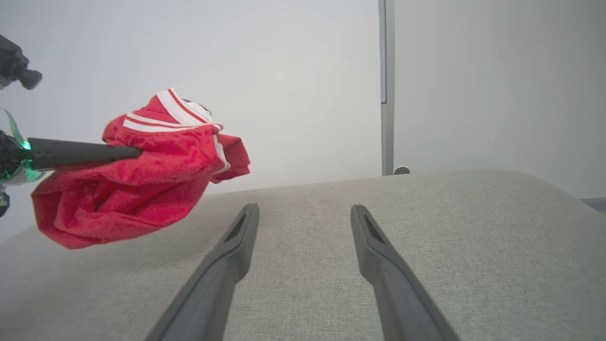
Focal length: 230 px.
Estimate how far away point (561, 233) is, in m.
0.24
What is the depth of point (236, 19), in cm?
49.9
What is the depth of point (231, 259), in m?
0.08
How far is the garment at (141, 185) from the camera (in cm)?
23.6
